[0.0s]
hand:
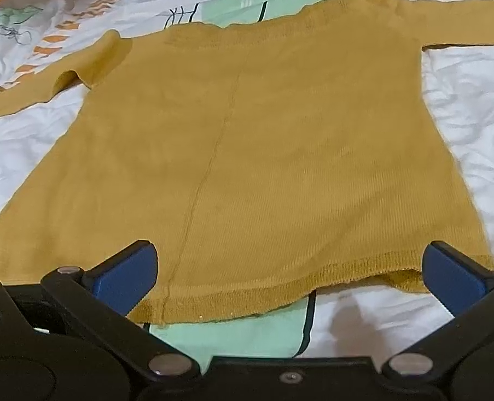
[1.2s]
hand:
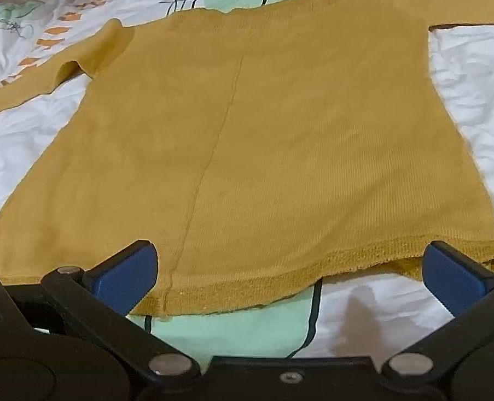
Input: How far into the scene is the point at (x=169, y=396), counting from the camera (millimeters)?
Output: About 55 millimeters.
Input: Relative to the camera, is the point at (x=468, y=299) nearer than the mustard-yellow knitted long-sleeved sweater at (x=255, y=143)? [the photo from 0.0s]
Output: Yes.
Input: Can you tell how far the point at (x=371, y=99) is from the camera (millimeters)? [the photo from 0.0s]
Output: About 332 millimeters.
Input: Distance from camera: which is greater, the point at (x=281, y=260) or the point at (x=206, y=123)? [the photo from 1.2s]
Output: The point at (x=206, y=123).
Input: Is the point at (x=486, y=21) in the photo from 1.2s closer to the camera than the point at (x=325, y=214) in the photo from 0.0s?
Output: No.
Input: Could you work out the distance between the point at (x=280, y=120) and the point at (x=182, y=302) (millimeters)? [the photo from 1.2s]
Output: About 164 millimeters.
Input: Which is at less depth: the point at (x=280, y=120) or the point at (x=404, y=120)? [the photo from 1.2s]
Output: The point at (x=404, y=120).
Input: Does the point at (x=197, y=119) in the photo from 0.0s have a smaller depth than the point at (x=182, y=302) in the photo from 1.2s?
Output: No.
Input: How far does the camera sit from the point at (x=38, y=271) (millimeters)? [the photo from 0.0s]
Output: About 283 millimeters.
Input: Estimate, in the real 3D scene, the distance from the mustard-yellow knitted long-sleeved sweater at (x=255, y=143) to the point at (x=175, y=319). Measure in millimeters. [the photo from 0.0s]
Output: About 162 millimeters.
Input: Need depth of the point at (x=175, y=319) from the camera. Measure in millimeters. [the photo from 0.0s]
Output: About 230 millimeters.
